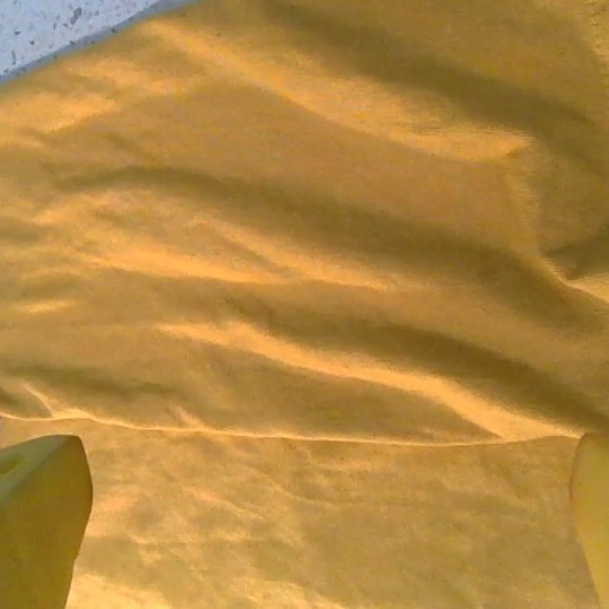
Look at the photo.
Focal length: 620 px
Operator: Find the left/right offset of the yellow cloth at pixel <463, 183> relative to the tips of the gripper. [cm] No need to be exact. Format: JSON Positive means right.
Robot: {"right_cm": 4}
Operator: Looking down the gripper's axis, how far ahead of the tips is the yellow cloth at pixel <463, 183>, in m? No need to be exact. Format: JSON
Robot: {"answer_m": 0.10}
